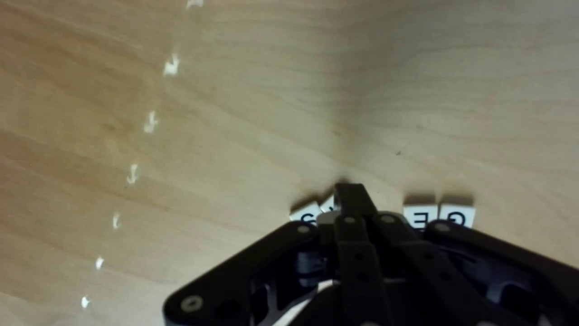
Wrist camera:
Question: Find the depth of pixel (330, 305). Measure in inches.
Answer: About 3.4 in from the camera.

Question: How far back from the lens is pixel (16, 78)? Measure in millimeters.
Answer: About 188 mm from the camera.

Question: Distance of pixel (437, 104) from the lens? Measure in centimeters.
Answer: It's about 17.5 cm away.

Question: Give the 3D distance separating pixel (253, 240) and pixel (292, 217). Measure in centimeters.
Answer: It comes to 3.1 cm.

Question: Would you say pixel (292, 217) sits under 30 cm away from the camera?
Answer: Yep.

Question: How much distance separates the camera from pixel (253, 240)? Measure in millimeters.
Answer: It's roughly 207 mm from the lens.

